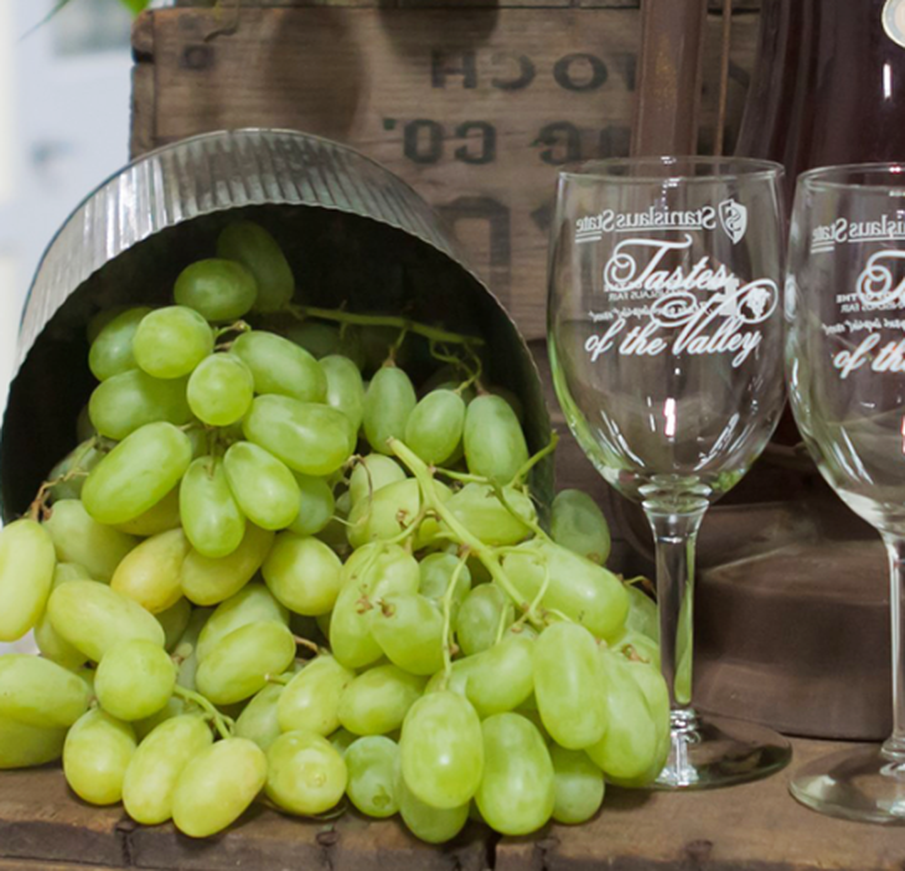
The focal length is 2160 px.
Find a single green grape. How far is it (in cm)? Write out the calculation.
Pixel: (515, 776)
Edges: (510, 714), (520, 833)
Size in the image = sqrt((520 - 510)^2 + (833 - 714)^2) = 119 px
Physical size ≈ 2.8 cm
Depth = focal length * physical size / size in the image = 2160 * 2.8 / 119 = 50.8 cm
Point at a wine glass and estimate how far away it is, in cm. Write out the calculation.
Pixel: (674, 379)
Edges: (654, 158), (704, 786)
Size in the image = sqrt((704 - 654)^2 + (786 - 158)^2) = 630 px
Physical size ≈ 15.9 cm
Depth = focal length * physical size / size in the image = 2160 * 15.9 / 630 = 54.5 cm
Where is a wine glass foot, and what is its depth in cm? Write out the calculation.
Pixel: (719, 752)
Edges: (669, 757), (790, 747)
Size in the image = sqrt((790 - 669)^2 + (757 - 747)^2) = 121 px
Physical size ≈ 3.2 cm
Depth = focal length * physical size / size in the image = 2160 * 3.2 / 121 = 57.1 cm
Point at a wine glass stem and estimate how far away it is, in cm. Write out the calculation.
Pixel: (676, 603)
Edges: (672, 511), (679, 727)
Size in the image = sqrt((679 - 672)^2 + (727 - 511)^2) = 216 px
Physical size ≈ 5.7 cm
Depth = focal length * physical size / size in the image = 2160 * 5.7 / 216 = 57.0 cm
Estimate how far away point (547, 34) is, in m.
0.76
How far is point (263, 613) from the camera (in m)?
0.59
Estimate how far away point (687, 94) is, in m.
0.62
